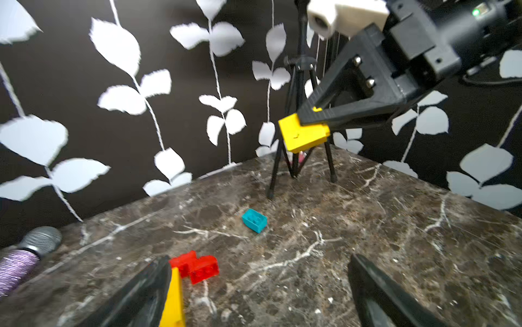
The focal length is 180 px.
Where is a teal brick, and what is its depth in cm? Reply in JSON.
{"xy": [254, 221], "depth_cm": 40.2}
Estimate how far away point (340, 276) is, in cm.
31.5
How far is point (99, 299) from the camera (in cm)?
29.8
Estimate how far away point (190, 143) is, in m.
0.57
